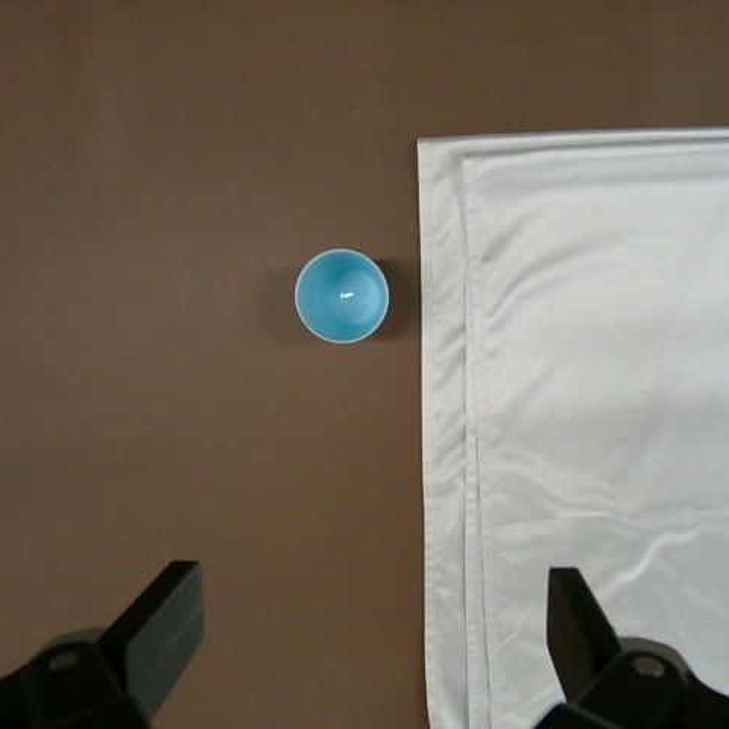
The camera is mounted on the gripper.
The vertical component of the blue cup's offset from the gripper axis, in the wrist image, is 10.6cm up.
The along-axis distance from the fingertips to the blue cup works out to 40.5cm.
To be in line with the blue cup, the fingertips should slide 5.8cm to the left.
